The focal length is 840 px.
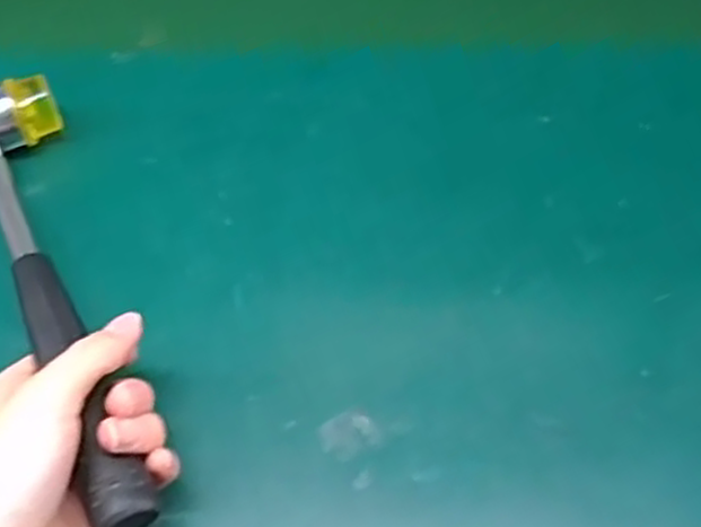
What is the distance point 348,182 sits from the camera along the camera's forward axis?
43.5cm

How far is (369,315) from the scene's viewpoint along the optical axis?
0.395 meters

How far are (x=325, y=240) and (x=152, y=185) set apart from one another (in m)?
0.098

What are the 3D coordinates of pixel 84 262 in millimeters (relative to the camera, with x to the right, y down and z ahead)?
(-132, -1, 411)

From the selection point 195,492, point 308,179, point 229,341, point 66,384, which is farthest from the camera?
point 308,179

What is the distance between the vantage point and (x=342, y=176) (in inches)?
17.12

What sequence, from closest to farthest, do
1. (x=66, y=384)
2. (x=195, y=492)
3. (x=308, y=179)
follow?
(x=66, y=384) → (x=195, y=492) → (x=308, y=179)

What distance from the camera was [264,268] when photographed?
40.7cm

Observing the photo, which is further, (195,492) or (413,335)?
(413,335)

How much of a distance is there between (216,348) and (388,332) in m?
0.080

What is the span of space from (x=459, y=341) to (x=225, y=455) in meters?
0.116

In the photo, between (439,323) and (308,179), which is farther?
(308,179)

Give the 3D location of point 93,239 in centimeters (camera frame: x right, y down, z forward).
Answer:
(-13.0, -1.2, 41.8)

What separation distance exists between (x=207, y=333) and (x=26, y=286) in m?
0.083

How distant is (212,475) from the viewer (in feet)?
1.144

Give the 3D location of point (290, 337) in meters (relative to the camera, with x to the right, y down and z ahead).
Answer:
(-0.028, 0.034, 0.387)

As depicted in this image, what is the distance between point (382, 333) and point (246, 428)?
7.7cm

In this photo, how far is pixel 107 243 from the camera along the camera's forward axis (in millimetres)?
417

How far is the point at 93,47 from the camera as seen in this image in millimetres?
503

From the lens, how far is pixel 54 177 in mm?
437

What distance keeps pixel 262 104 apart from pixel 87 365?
20.0 centimetres

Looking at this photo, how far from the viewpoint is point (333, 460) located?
0.352 m

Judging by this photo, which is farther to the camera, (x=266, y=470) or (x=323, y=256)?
(x=323, y=256)
